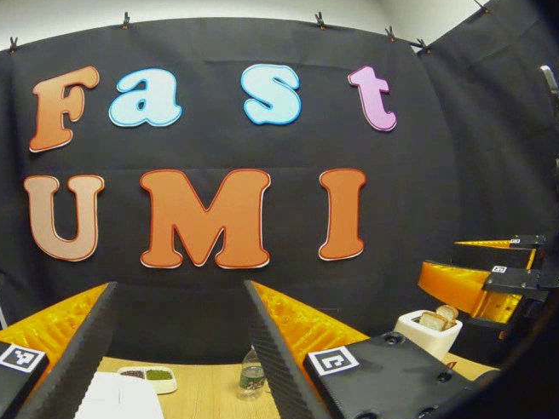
Q1. Does the small white divided dish at column 149, row 375 lie beyond 57 inches of the camera? True or false?
A1. False.

Q2. Can you tell how far the point at column 84, row 4 is from the camera?
A2. 27.2 inches.

Q3. Between the small white divided dish at column 149, row 375 and the point at column 14, row 55, how far is it?
A3. 62.8 inches.

Q4. How far does the camera sit from the point at column 273, row 200?
A4. 29.9 inches.

Q5. Depth reading at the point at column 385, row 134?
A5. 31.3 inches.

Q6. how far away is the point at column 233, row 0 from the camera in this shot
A6. 35.5 inches.

